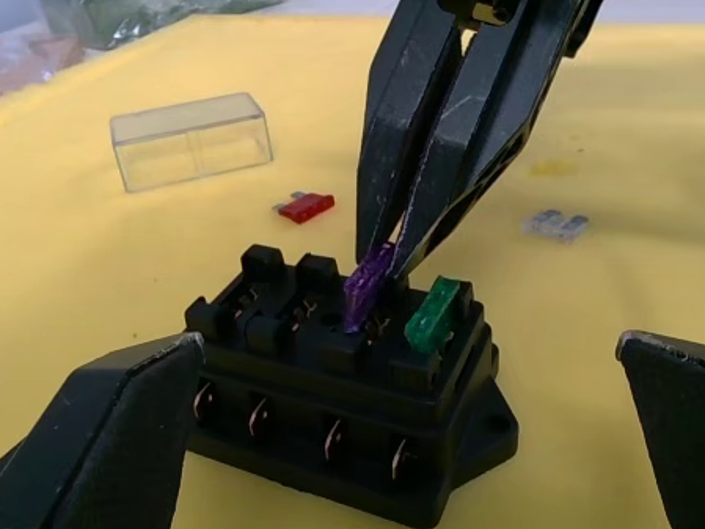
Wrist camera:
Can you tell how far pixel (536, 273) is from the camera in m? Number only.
0.189

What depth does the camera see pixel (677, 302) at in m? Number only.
0.170

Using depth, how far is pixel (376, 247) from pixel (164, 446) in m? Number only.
0.074

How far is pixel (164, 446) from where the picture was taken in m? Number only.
0.080

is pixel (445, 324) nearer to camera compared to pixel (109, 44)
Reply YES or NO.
YES

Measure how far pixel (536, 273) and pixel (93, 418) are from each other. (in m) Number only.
0.149

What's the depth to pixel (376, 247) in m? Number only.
0.142

